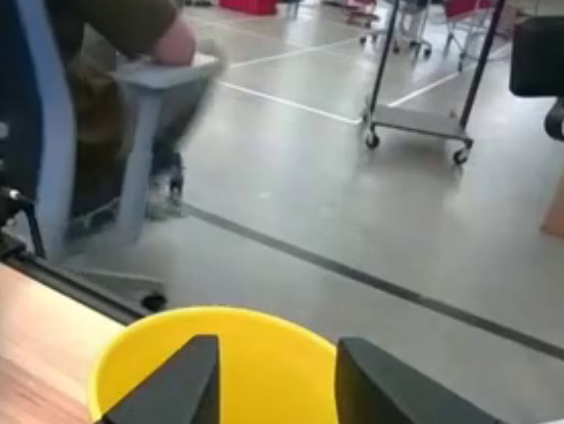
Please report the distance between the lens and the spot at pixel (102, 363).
roughly 194 mm
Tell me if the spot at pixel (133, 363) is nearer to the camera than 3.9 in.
no
